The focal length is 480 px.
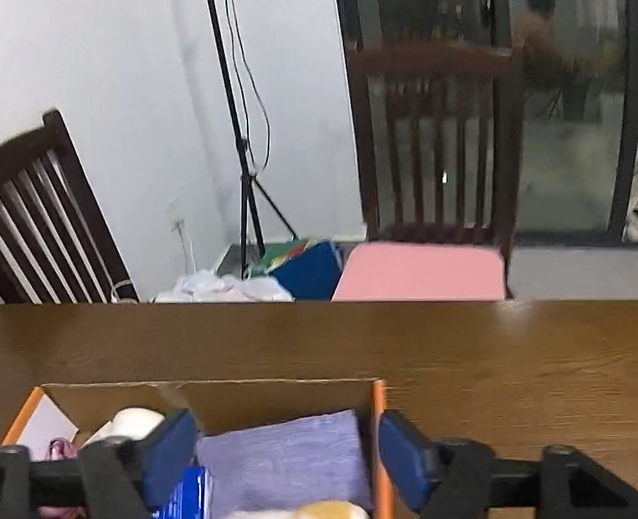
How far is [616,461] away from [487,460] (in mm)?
367

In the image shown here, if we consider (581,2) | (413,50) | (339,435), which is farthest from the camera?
(581,2)

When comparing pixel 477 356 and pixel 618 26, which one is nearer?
pixel 477 356

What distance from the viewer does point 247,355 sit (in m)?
0.517

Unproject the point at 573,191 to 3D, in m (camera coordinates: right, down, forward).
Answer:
(1.138, -0.323, 1.909)

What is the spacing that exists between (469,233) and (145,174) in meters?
0.990

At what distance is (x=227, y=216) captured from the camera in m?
2.035

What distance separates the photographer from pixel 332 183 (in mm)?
1912

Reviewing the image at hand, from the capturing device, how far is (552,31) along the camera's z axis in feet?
5.126

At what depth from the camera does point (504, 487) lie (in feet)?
0.270

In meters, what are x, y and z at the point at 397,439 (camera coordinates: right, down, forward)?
(0.019, 0.042, 0.105)

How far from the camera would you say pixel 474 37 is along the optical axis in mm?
1638

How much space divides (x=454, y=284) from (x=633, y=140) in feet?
4.404

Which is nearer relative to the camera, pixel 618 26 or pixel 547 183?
pixel 618 26

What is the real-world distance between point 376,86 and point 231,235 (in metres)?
1.177

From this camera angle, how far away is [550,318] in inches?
19.89

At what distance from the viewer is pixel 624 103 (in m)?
1.602
